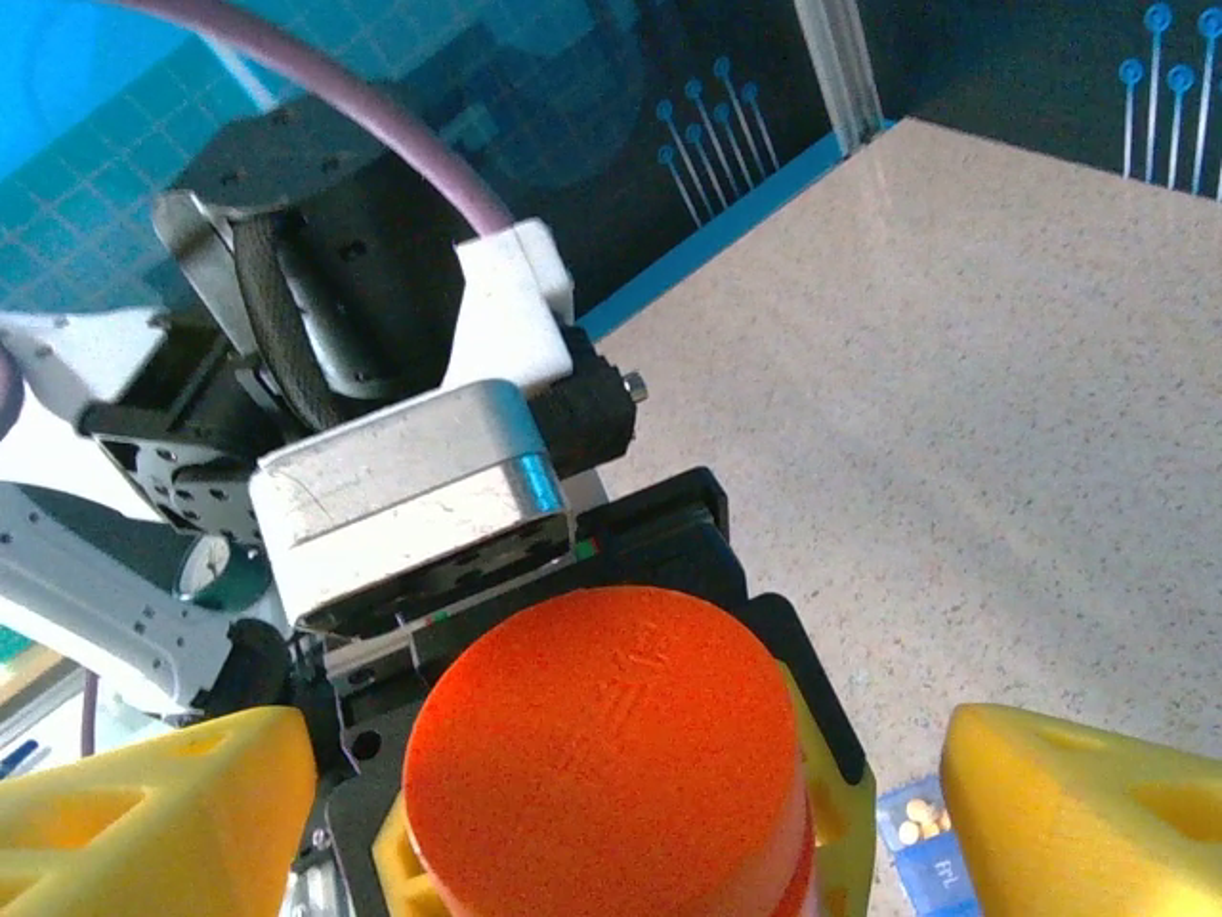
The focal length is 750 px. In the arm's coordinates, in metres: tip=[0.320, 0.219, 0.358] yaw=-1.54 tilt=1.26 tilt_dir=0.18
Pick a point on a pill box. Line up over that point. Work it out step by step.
Pill box: pixel (936, 849)
Spot straight below the gripper: (624, 743)
Error right in the image ~ 0.011 m
Error up in the image ~ 0.074 m (as if seen from straight overhead; perspective puts the point's pixel below the landing spot)
Image right, in the arm's axes = (cos(yaw), sin(yaw)) = (cos(-1.54), sin(-1.54)) = (0.031, -1.000)
Image up, in the arm's axes = (-sin(yaw), cos(yaw)) = (1.000, 0.031)
Move = error right * image right + error up * image up = 0.011 * (0.031, -1.000) + 0.074 * (1.000, 0.031) = (0.074, -0.009) m
Goal = tip + move = (0.320, 0.219) + (0.074, -0.009) = (0.394, 0.210) m
Length of the move = sqrt(0.074**2 + (-0.009)**2) = 0.075 m
Lined up before moving (within 0.02 m)? 0.075 >= 0.02, so no
